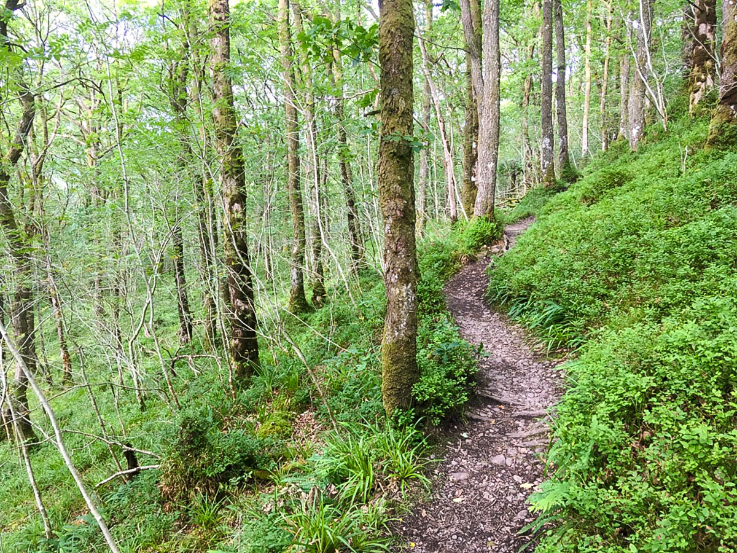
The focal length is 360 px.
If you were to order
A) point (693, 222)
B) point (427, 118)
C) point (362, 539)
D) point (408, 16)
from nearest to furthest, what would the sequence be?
point (362, 539) → point (408, 16) → point (693, 222) → point (427, 118)

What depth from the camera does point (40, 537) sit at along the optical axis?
440 centimetres

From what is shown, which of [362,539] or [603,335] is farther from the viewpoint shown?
[603,335]

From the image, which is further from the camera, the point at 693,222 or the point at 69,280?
the point at 69,280

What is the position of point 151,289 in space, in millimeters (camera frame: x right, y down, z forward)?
(-3238, 188, 5324)

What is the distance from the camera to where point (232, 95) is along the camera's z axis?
536 cm

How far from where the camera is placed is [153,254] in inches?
230

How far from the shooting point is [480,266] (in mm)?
8469

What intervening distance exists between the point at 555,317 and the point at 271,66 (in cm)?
596

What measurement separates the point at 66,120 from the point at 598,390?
14643mm

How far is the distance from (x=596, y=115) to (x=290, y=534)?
92.0 feet

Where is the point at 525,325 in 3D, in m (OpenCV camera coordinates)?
(2.46, 0.77, 5.59)

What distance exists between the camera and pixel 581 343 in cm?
449

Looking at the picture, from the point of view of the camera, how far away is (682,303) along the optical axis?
3551 millimetres

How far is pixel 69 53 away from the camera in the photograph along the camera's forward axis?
5512 millimetres

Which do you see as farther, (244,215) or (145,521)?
(244,215)

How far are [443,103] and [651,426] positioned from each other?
17.2 meters

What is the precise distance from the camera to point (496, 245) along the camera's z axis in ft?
29.9

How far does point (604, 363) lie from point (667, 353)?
473 millimetres

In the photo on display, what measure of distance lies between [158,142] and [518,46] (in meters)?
19.5

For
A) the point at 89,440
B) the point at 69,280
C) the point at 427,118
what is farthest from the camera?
the point at 427,118

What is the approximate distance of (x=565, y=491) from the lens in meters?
2.40

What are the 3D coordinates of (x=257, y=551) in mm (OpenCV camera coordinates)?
(-874, 2155, 2799)
